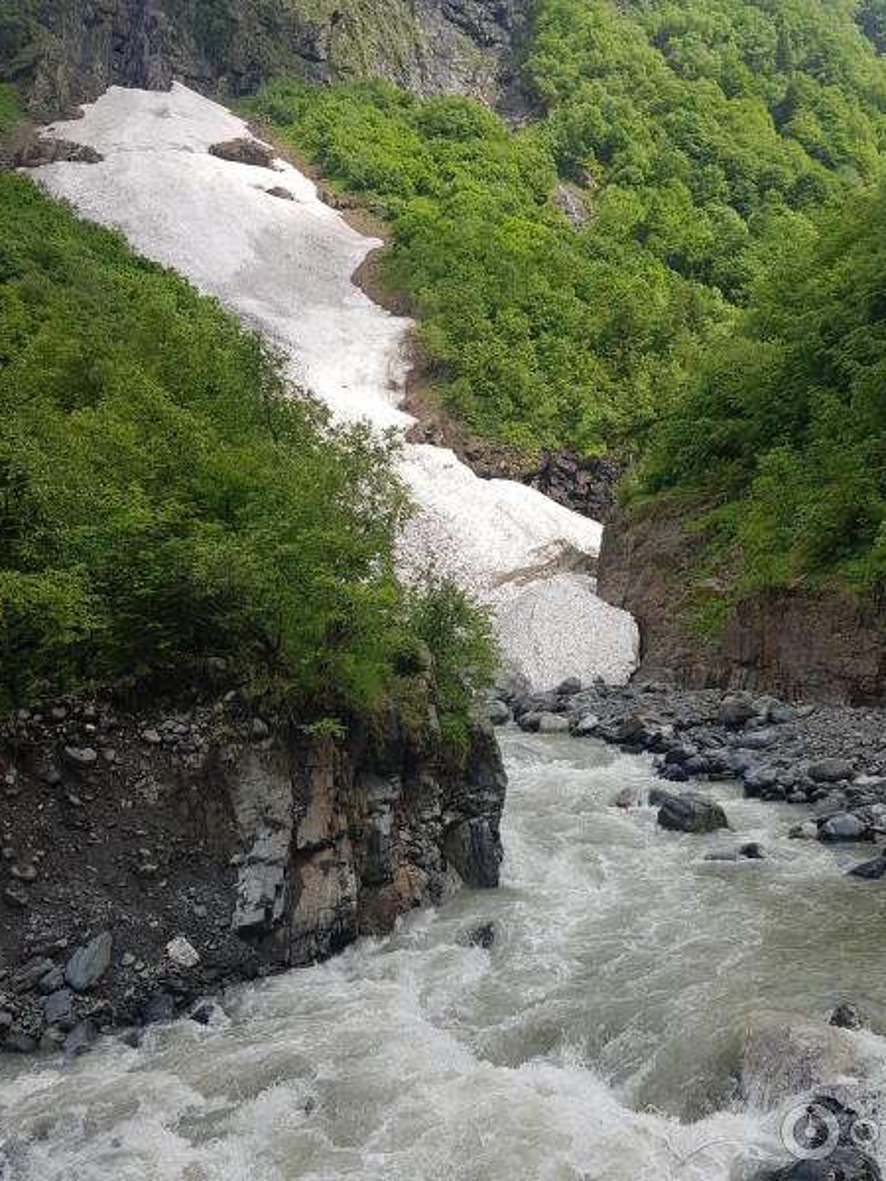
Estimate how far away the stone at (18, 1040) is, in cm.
971.9
